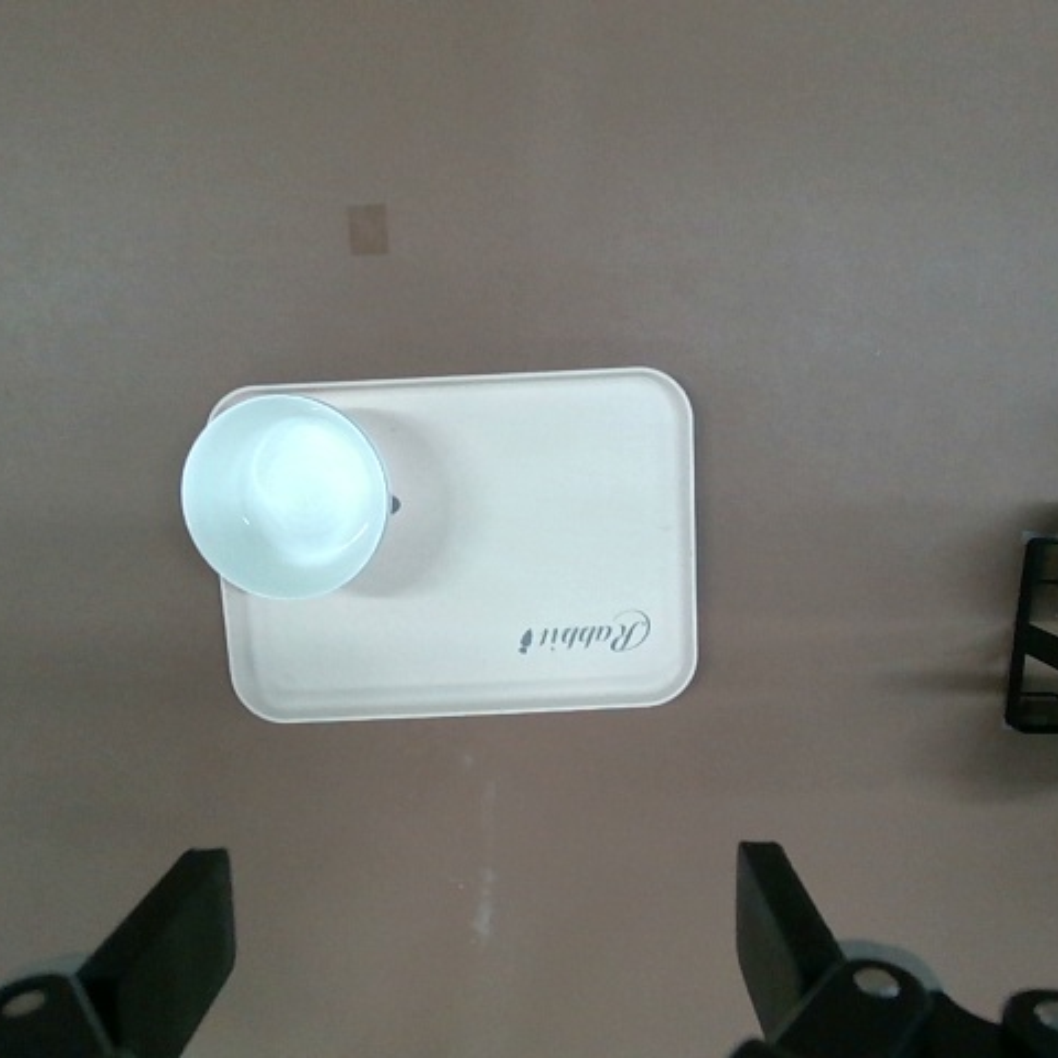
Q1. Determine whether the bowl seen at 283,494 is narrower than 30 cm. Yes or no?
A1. yes

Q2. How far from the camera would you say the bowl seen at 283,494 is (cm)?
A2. Around 53.8 cm.

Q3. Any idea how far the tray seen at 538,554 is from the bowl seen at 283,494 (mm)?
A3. Straight line: 167 mm.

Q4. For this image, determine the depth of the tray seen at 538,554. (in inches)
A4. About 22.0 in.

